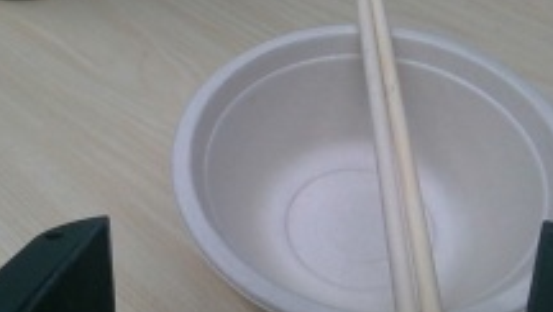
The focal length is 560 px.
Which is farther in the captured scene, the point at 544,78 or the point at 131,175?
the point at 544,78

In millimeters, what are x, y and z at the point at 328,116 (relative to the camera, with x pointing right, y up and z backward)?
(21, 16, -231)

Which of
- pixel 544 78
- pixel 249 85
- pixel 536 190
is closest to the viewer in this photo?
pixel 536 190

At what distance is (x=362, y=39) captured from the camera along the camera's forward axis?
8.28 inches

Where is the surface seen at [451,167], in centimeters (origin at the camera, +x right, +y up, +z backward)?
(6.9, -0.5, -22.1)

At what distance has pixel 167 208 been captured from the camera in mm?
218

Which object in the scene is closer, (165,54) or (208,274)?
(208,274)

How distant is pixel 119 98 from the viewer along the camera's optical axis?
0.261 metres

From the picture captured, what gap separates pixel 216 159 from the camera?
0.634 ft

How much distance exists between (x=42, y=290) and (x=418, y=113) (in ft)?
0.598

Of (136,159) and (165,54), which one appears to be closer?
(136,159)

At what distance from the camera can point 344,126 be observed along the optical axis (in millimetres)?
233

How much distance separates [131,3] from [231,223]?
175mm

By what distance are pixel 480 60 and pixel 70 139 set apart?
0.171m

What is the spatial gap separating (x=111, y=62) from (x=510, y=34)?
0.205m

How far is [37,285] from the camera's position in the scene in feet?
0.227

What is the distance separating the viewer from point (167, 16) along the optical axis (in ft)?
1.000

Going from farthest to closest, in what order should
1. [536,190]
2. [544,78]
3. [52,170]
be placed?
1. [544,78]
2. [52,170]
3. [536,190]

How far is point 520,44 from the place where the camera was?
11.45 inches

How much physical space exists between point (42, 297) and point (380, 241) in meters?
0.157

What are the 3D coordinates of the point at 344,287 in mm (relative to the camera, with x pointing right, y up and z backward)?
(24, -47, -195)

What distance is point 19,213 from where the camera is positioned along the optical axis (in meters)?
0.216

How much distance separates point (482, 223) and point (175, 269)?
0.113 meters
